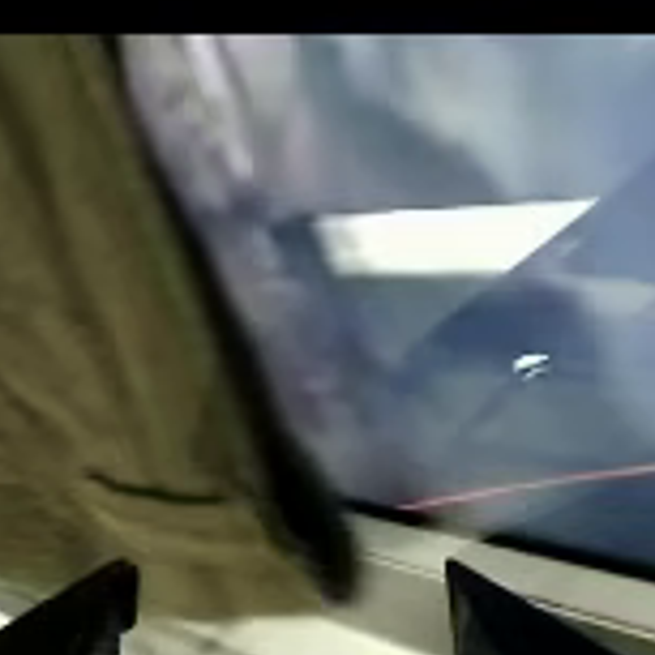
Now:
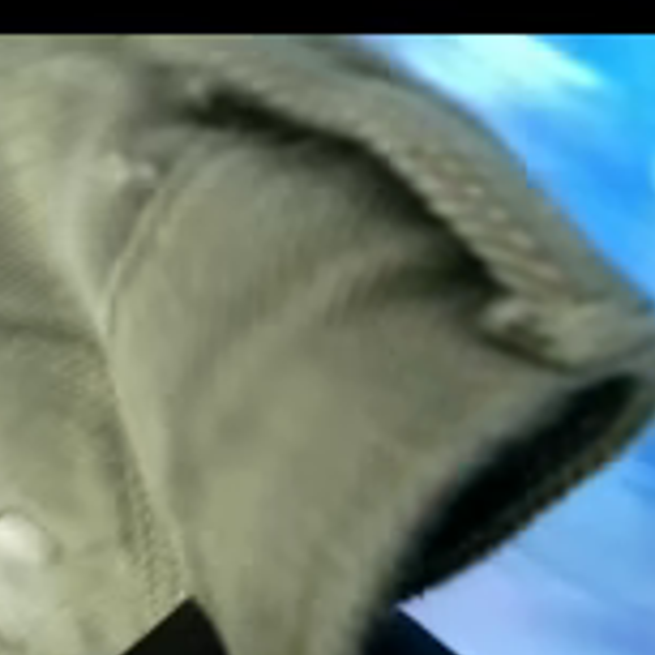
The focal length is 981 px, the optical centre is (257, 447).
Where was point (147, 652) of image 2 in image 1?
on the gripper
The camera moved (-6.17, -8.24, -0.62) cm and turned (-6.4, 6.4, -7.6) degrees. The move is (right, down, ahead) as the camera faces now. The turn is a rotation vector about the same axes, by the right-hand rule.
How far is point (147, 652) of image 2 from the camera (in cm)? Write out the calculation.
In image 1: it moves with the camera, so can't triangulate
Depth by eye ≈ 14.9 cm
